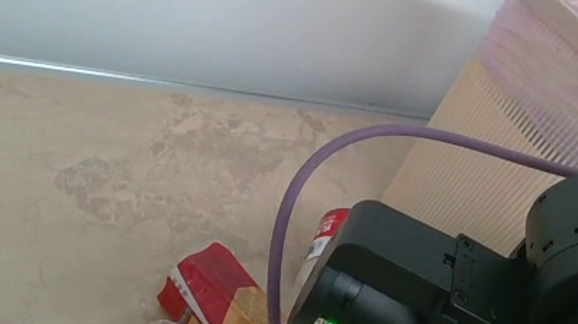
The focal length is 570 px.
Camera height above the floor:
0.37 m
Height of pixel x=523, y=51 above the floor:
0.25 m
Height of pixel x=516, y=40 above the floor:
0.25 m
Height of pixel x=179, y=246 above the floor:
0.00 m
